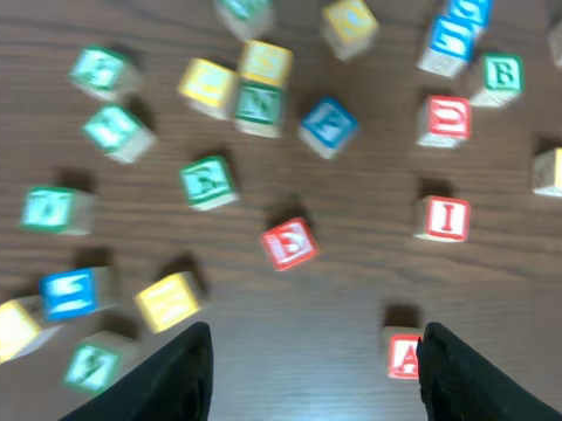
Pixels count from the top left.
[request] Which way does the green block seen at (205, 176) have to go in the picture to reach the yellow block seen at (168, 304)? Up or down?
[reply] down
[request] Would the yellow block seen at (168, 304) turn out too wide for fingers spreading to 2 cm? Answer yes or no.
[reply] yes
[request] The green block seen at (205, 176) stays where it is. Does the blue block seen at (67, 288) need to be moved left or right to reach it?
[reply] right
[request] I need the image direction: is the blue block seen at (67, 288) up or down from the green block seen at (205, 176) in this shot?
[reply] down
